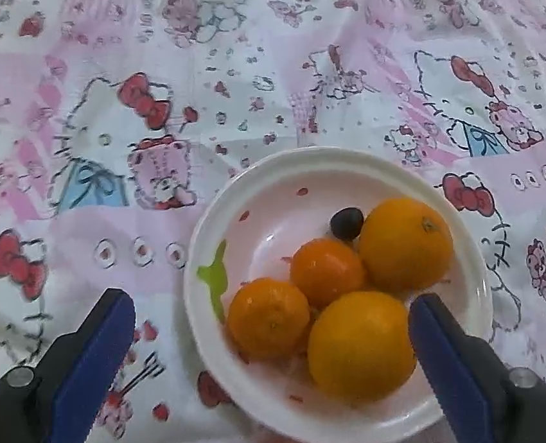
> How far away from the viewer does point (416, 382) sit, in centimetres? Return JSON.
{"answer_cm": 22.1}
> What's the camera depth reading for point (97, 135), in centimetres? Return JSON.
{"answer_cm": 26.2}
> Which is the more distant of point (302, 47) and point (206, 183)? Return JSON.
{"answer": "point (302, 47)"}
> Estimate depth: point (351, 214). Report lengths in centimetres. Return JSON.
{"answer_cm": 26.1}
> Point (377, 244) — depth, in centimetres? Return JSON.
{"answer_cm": 23.3}
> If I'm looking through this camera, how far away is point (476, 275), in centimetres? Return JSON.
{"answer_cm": 24.8}
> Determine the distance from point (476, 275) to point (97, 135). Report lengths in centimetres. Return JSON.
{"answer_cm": 28.6}
